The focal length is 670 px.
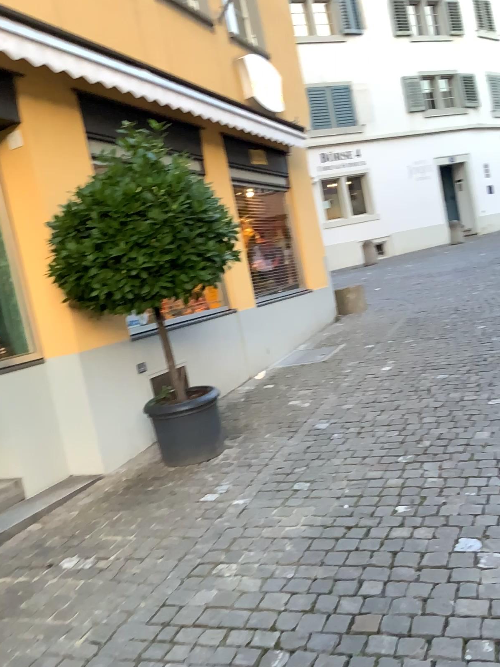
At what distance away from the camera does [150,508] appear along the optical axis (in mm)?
3936

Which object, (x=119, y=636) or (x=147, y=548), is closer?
(x=119, y=636)

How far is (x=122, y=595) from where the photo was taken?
9.61 ft

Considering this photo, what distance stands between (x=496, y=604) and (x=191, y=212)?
9.52 feet

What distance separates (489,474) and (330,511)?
2.68ft

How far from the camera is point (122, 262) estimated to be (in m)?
4.07

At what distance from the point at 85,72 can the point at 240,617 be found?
155 inches

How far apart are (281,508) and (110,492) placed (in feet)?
4.42

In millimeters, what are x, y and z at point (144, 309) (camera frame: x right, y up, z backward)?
(-702, 162, -4406)

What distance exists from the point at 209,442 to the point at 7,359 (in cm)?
154

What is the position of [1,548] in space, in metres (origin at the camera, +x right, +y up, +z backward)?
(-1.39, -1.20, -3.67)

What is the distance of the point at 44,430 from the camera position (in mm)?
4648

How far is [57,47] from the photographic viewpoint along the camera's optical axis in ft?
14.9

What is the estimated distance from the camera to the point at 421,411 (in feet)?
15.3

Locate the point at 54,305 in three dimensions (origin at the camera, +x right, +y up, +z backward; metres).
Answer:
(-1.40, 0.20, -4.70)

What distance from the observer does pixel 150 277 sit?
13.7ft

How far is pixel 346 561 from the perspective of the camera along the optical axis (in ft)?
9.28

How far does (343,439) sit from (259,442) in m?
0.66

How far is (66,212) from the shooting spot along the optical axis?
436 cm
